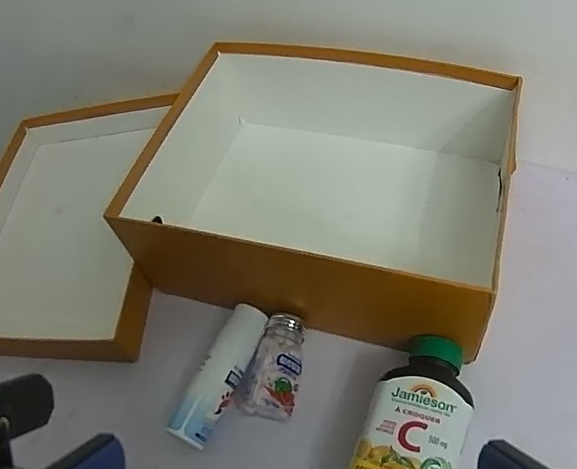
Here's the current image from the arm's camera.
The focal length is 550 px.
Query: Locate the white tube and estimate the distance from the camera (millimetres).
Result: x=215, y=385, 462 millimeters
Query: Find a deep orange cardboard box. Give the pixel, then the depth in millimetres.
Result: x=326, y=288, 445 millimeters
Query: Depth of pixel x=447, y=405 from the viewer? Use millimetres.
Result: about 390 millimeters
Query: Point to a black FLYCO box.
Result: The camera can't see the black FLYCO box from here.
